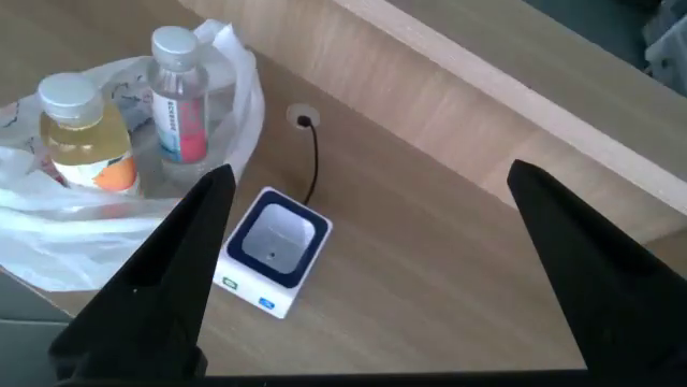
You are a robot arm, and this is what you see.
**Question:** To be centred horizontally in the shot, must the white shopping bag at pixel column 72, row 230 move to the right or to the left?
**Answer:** right

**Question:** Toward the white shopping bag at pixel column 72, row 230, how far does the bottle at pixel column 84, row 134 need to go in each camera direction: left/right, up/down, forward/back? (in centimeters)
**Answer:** left 1.9; down 8.6; forward 1.0

